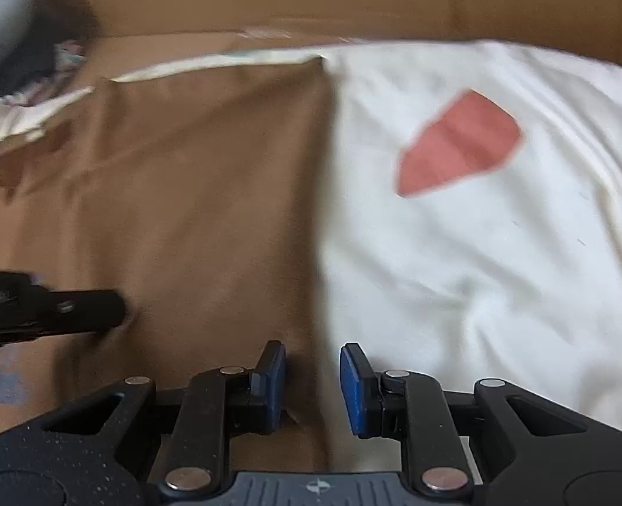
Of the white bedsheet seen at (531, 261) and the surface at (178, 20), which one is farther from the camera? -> surface at (178, 20)
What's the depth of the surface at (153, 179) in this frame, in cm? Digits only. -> 26
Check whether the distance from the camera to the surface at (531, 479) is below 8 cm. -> Yes.
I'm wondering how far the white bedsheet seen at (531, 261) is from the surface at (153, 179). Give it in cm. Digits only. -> 22
